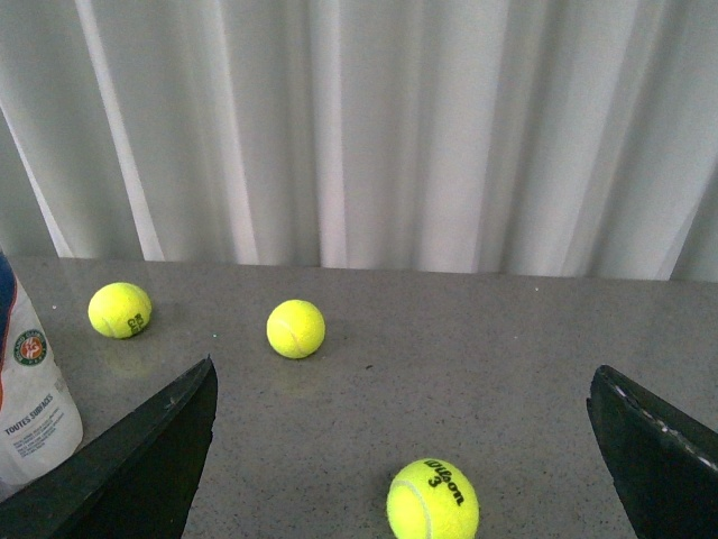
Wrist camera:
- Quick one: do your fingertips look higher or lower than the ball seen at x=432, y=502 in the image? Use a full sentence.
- In the image, the fingertips appear higher than the ball seen at x=432, y=502.
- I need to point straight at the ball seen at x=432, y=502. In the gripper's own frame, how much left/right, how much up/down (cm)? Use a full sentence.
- To line the gripper up with the ball seen at x=432, y=502 in its own frame, it should move 4.2 centimeters to the right and 21.8 centimeters down.
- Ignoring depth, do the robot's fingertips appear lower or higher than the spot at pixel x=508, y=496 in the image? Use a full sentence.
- The robot's fingertips are higher in the image.
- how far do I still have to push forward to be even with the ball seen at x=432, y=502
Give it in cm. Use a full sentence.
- Only counting the approach direction, the ball seen at x=432, y=502 is forward of the fingertip plane by 11.0 centimeters.
